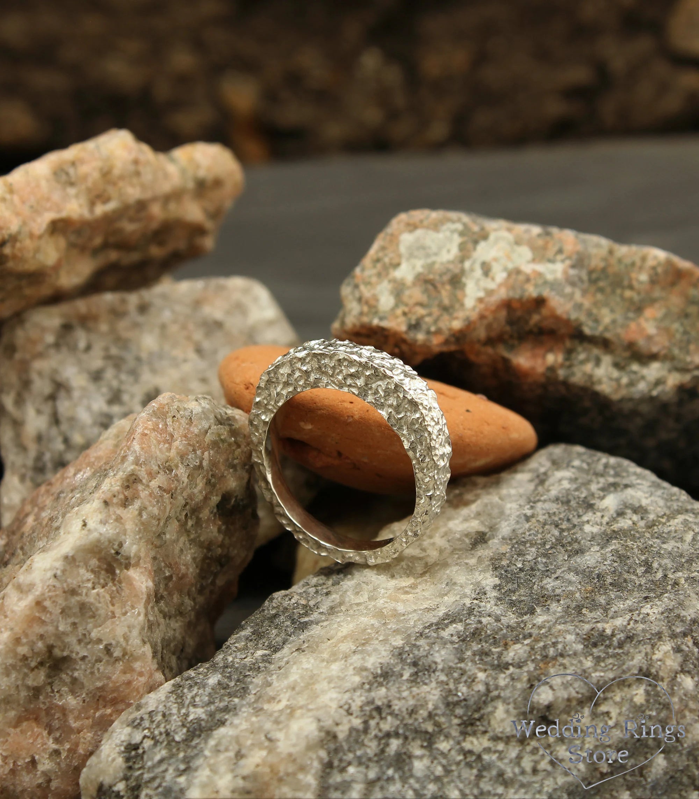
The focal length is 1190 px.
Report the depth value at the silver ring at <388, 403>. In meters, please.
0.120
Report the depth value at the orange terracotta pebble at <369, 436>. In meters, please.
0.126
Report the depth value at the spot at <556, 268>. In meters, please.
0.141
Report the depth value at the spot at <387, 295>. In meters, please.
0.141
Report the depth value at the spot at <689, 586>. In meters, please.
0.115
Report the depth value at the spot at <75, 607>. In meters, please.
0.111
